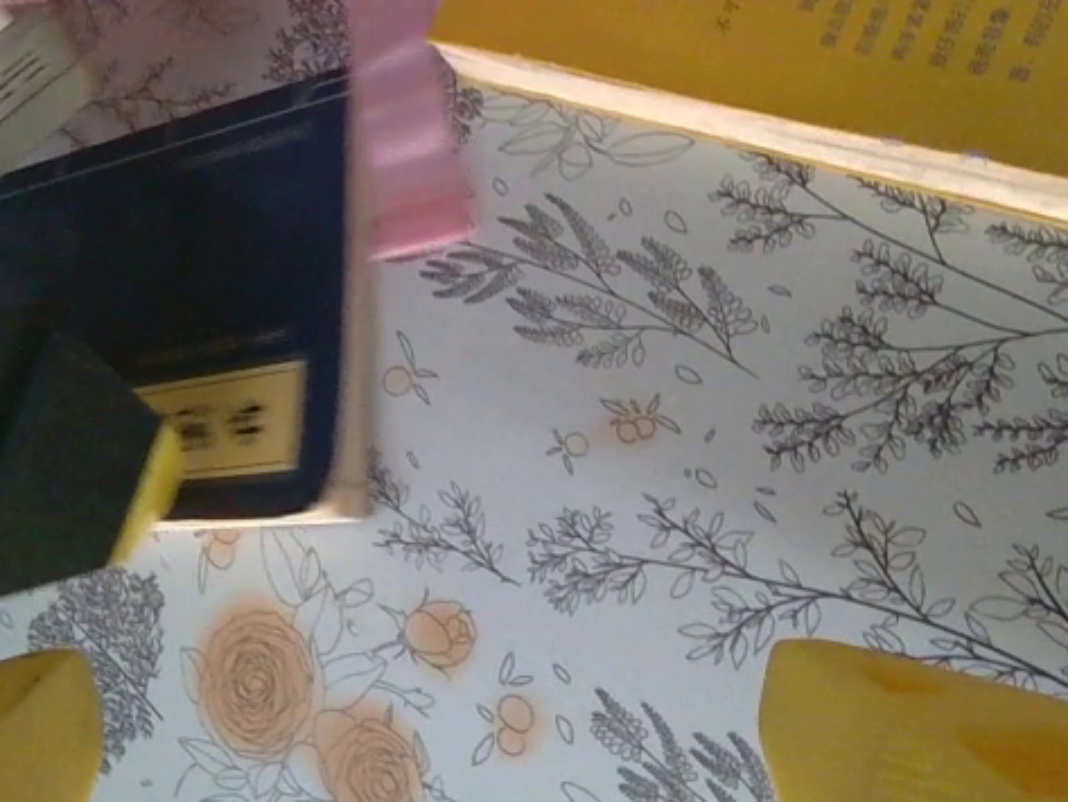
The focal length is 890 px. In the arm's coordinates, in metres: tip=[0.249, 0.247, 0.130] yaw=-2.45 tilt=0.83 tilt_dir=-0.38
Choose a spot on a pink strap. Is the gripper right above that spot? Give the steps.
Pink strap: pixel (403, 107)
Going straight down, the gripper lands at: (669, 633)
Gap right in the image ≈ -0.062 m
Gap up in the image ≈ 0.143 m
Image right, in the arm's axes = (cos(yaw), sin(yaw)) = (cos(-2.45), sin(-2.45)) = (-0.770, -0.638)
Image up, in the arm's axes = (-sin(yaw), cos(yaw)) = (0.638, -0.770)
Move = gap right × image right + gap up × image up = -0.062 × (-0.770, -0.638) + 0.143 × (0.638, -0.770) = (0.139, -0.071) m
New position = tip + move = (0.249, 0.247) + (0.139, -0.071) = (0.388, 0.176) m
Distance to move = √(0.139² + (-0.071)²) = 0.156 m
Lined up (within 0.02 m)? 0.156 ≥ 0.02, so no
